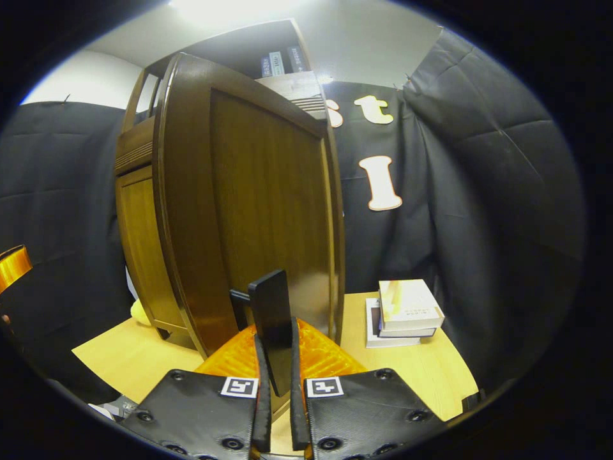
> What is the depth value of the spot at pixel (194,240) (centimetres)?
The camera is 10.9 centimetres from the spot at pixel (194,240).
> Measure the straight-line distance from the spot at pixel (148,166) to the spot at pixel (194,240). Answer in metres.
About 0.419 metres, straight-line.
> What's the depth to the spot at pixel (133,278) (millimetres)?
409 millimetres, roughly.
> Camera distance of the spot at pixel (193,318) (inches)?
It's roughly 4.1 inches from the lens.
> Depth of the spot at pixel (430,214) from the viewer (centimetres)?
It's about 92.5 centimetres away.
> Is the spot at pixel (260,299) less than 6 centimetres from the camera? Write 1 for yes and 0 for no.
0
